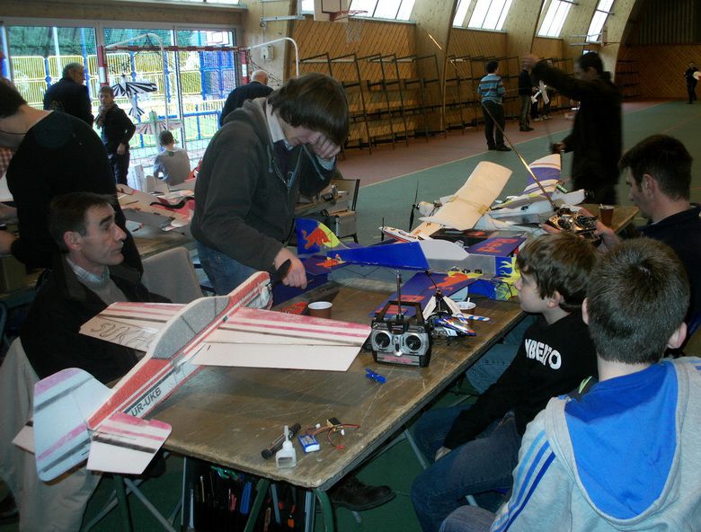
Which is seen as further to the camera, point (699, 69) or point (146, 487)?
point (699, 69)

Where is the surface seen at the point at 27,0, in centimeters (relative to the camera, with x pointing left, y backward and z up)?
(462, -889, 380)

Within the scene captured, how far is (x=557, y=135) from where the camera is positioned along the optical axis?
15.6 meters

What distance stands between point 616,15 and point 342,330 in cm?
2960

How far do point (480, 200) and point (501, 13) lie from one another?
19.4m

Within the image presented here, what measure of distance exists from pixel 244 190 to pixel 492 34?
66.8 feet

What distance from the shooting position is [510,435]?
6.86ft

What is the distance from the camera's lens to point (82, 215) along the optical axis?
8.45ft

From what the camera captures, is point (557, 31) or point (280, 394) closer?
point (280, 394)

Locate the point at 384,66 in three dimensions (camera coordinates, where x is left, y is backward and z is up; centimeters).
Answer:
(-90, -1653, 532)

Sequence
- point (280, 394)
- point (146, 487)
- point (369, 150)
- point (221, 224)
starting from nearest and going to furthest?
point (280, 394), point (221, 224), point (146, 487), point (369, 150)

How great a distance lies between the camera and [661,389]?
1319 mm

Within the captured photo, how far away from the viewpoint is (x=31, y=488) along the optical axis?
2.20 metres

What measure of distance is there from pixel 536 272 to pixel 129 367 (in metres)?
1.59

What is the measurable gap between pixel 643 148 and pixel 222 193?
2184mm

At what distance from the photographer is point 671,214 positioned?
301cm

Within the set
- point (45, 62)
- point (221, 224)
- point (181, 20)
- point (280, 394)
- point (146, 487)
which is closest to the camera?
point (280, 394)

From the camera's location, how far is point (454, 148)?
14758 millimetres

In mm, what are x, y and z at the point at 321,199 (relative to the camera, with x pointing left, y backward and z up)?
(258, -5488, 583)

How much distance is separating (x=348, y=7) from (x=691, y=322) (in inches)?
507

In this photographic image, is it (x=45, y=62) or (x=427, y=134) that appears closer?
(x=45, y=62)

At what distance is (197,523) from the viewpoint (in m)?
2.26

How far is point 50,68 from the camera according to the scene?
9648mm
